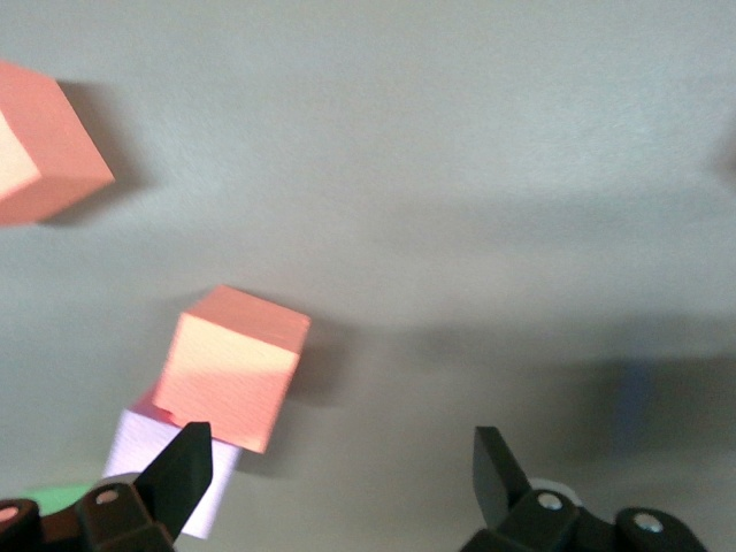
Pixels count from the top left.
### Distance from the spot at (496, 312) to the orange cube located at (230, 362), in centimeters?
About 16.3 cm.

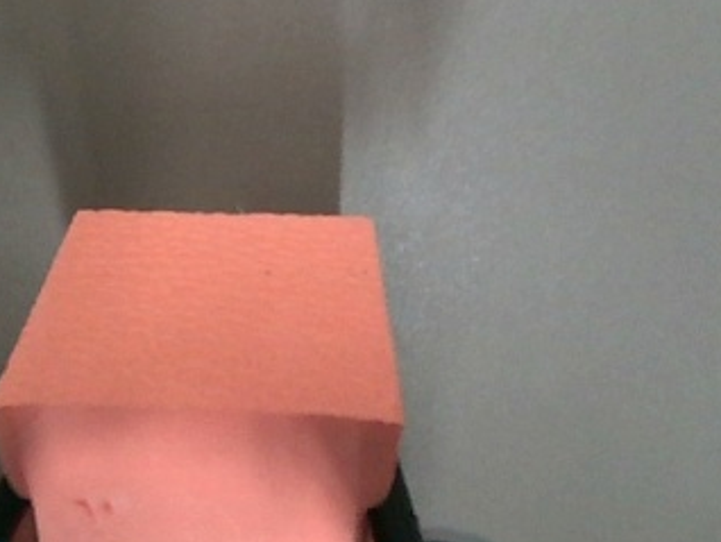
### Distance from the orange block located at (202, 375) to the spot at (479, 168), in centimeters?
About 10.2 cm.

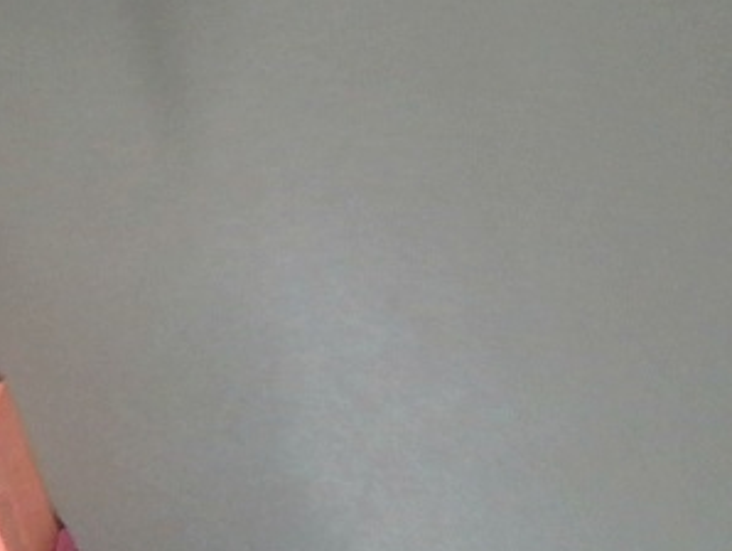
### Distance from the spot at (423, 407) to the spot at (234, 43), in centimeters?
About 14.5 cm.

